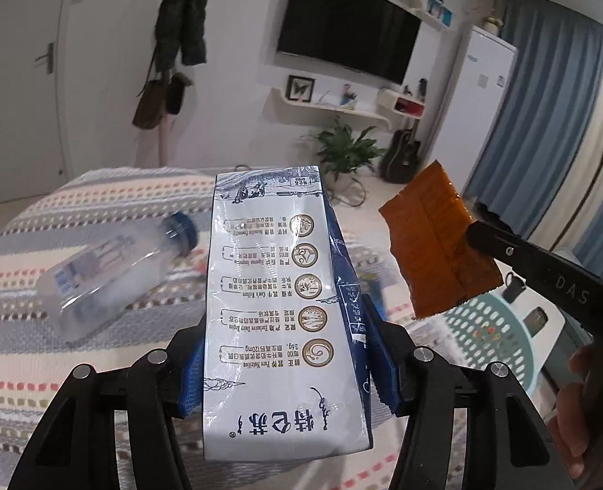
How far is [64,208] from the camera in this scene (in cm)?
25.2

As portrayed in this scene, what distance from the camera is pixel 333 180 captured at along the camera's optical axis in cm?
194.2

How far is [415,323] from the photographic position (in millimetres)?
280

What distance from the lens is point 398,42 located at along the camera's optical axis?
1.55 m

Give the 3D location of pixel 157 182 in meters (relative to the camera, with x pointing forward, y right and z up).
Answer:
(0.341, -0.204, 0.088)

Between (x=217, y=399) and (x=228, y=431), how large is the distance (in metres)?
0.01

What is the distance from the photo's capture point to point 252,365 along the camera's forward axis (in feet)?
0.28

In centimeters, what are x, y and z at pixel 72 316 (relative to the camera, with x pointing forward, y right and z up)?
(14.5, -16.9, -5.6)

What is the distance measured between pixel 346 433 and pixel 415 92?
2593 mm

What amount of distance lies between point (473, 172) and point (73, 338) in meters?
2.75

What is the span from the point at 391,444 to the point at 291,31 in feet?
5.97

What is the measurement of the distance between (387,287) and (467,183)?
2.46 m

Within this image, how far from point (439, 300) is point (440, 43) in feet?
8.75

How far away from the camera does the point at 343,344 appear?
0.10 metres

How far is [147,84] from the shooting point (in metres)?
1.00

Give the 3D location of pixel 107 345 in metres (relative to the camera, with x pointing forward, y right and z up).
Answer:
(0.173, -0.159, -0.085)

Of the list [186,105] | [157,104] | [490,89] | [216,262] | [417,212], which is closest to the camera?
[216,262]

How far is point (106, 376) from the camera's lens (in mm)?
62

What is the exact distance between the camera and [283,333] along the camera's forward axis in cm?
9.5

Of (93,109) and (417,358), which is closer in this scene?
(417,358)

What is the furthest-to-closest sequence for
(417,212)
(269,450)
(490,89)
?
(490,89) > (417,212) > (269,450)

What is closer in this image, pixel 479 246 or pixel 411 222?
pixel 479 246

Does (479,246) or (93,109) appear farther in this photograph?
(93,109)
